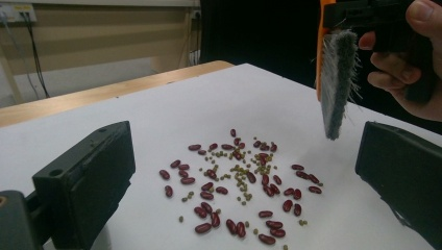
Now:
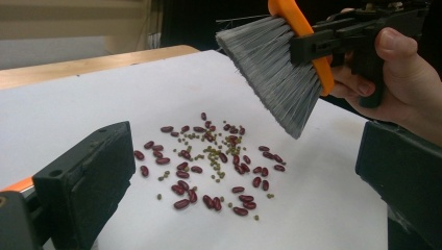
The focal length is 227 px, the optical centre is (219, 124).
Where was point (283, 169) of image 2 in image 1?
[319, 191]
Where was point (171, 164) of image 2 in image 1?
[196, 184]
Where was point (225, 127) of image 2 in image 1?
[255, 144]
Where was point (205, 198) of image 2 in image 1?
[229, 222]
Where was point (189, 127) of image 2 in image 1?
[217, 145]
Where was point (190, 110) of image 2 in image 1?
[219, 127]
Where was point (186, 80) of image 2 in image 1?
[217, 96]
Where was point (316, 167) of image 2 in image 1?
[360, 189]
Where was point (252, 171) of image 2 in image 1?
[283, 193]
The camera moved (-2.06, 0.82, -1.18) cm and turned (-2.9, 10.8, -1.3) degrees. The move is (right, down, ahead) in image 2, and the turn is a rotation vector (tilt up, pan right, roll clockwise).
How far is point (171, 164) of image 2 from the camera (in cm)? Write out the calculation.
Match in image 1: (196, 184)
Lens distortion: small
Corrected for the turn = (196, 184) rotated by (2.9, -10.8, 1.3) degrees = (151, 173)
Shift in x = 151 - 171 = -20 px
Pixels from centre = 151 - 219 = -68 px
Depth = (focal length * move right - pixels from centre * move ahead) / shift = (227 * (-2.06) - (-68) * (-1.18)) / (-20) = (-467.62 - 80.24) / (-20) = -547.86 / (-20) = 27.4 cm
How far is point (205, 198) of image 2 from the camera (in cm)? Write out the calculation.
Match in image 1: (229, 222)
Lens distortion: small
Corrected for the turn = (229, 222) rotated by (2.9, -10.8, 1.3) degrees = (184, 209)
Shift in x = 184 - 205 = -21 px
Pixels from centre = 184 - 219 = -35 px
Depth = (focal length * move right - pixels from centre * move ahead) / shift = (227 * (-2.06) - (-35) * (-1.18)) / (-21) = (-467.62 - 41.3) / (-21) = -508.92 / (-21) = 24.2 cm
